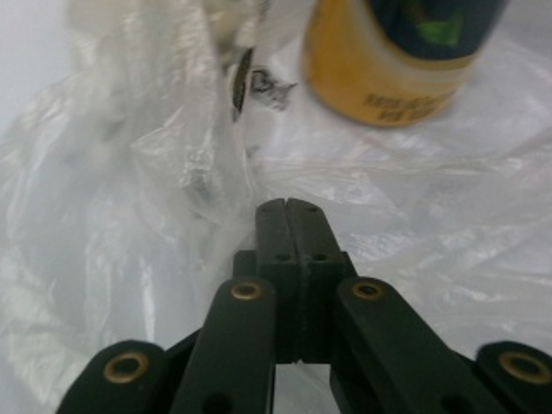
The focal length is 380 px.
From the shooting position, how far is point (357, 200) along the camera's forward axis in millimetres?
143

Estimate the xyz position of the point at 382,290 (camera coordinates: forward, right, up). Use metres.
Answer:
(0.071, 0.020, -0.016)

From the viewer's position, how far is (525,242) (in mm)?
143

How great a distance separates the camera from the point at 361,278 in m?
0.075

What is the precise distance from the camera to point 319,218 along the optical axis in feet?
0.323

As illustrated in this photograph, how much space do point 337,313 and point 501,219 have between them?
0.106 metres

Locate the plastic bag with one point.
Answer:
(109, 214)

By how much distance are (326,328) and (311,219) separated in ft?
0.096

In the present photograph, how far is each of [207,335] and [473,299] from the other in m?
0.108

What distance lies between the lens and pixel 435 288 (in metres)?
0.131

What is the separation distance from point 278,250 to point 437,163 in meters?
0.099

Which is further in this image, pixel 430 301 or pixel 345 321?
pixel 430 301

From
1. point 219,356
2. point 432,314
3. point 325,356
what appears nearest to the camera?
point 219,356

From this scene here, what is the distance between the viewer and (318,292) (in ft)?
0.257

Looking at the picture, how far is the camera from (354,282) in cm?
7.4

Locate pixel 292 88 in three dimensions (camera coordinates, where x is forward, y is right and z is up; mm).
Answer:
(154, 6, 48)

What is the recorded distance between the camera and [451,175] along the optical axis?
0.498 feet
